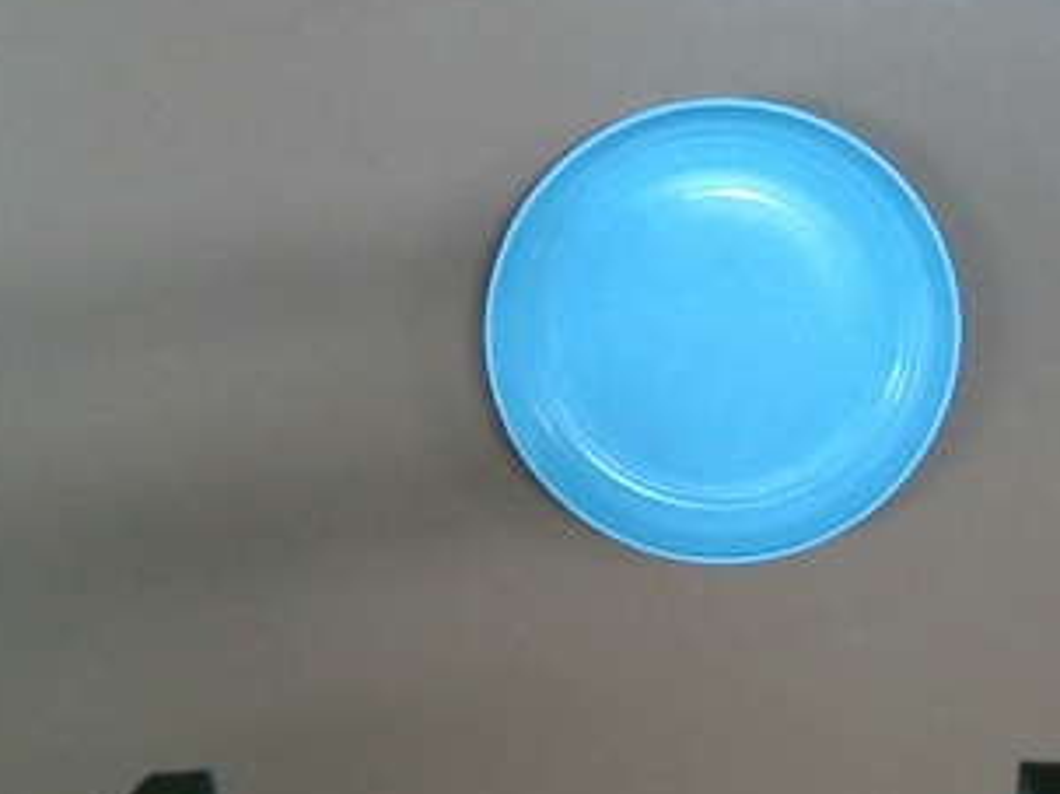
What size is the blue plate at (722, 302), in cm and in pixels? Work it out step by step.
True size ≈ 19.7 cm
Edge pixels: (488, 330), (960, 330)
Size in pixels = 960 − 488 = 472 px
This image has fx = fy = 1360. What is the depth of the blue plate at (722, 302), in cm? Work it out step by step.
Distance from the camera = focal length × true size ÷ size in pixels = 1360 × 19.7 ÷ 472 = 56.8 cm
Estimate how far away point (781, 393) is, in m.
0.59
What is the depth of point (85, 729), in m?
0.61
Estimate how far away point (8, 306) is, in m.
0.58
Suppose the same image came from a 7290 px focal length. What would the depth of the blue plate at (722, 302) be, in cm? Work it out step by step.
Distance from the camera = focal length × true size ÷ size in pixels = 7290 × 19.7 ÷ 472 = 304.3 cm
